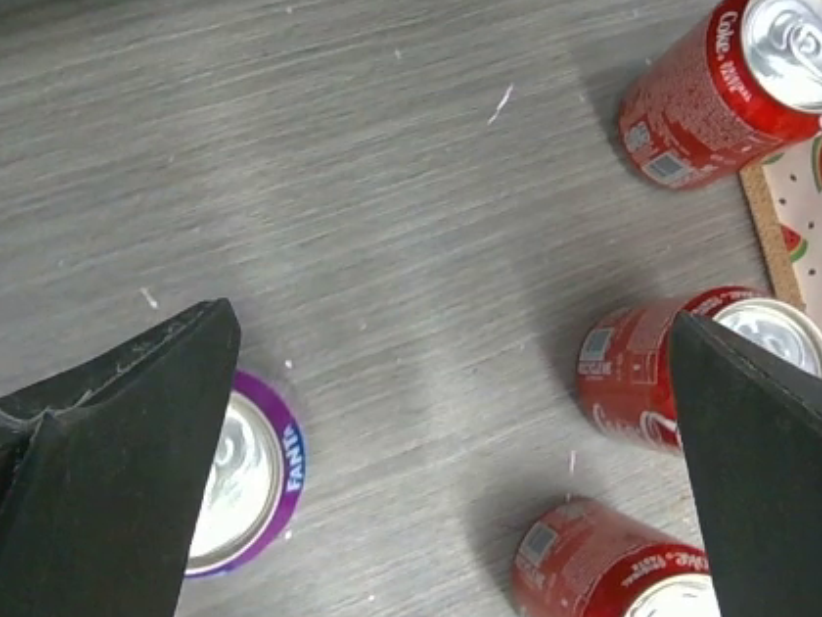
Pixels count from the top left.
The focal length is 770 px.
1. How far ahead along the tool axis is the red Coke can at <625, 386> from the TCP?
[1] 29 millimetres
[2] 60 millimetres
[2]
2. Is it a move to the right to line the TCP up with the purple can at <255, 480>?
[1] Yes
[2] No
[2]
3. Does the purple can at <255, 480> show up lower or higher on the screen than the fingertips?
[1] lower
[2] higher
[1]
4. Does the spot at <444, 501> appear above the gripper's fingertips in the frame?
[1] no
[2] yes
[1]
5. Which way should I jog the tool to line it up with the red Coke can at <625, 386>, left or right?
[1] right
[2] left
[1]
